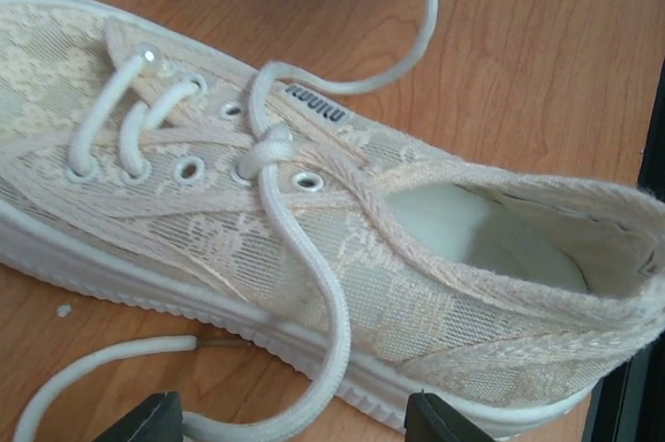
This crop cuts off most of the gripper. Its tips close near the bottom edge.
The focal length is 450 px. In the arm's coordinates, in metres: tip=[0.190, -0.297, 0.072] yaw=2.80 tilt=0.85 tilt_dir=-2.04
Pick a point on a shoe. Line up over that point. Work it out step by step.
Shoe: pixel (110, 157)
Spot straight below the gripper: (295, 422)
Error right in the picture ≈ -0.050 m
Error up in the picture ≈ 0.069 m
Picture right, in the arm's axes = (cos(yaw), sin(yaw)) = (cos(2.80), sin(2.80)) = (-0.942, 0.335)
Picture up, in the arm's axes = (-sin(yaw), cos(yaw)) = (-0.335, -0.942)
Move = error right · picture right + error up · picture up = -0.050 · (-0.942, 0.335) + 0.069 · (-0.335, -0.942) = (0.024, -0.082) m
Target = tip + move = (0.190, -0.297) + (0.024, -0.082) = (0.214, -0.379) m
Distance to move = √(0.024² + (-0.082)²) = 0.085 m
Lined up to begin with (within 0.02 m)? 0.085 ≥ 0.02, so no
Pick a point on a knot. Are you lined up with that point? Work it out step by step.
Knot: pixel (274, 149)
Spot straight below the gripper: (295, 422)
Error right in the picture ≈ -0.006 m
Error up in the picture ≈ 0.065 m
Picture right, in the arm's axes = (cos(yaw), sin(yaw)) = (cos(2.80), sin(2.80)) = (-0.942, 0.335)
Picture up, in the arm's axes = (-sin(yaw), cos(yaw)) = (-0.335, -0.942)
Move = error right · picture right + error up · picture up = -0.006 · (-0.942, 0.335) + 0.065 · (-0.335, -0.942) = (-0.016, -0.063) m
Target = tip + move = (0.190, -0.297) + (-0.016, -0.063) = (0.174, -0.360) m
Distance to move = √((-0.016)² + (-0.063)²) = 0.065 m
Lined up (within 0.02 m)? 0.065 ≥ 0.02, so no
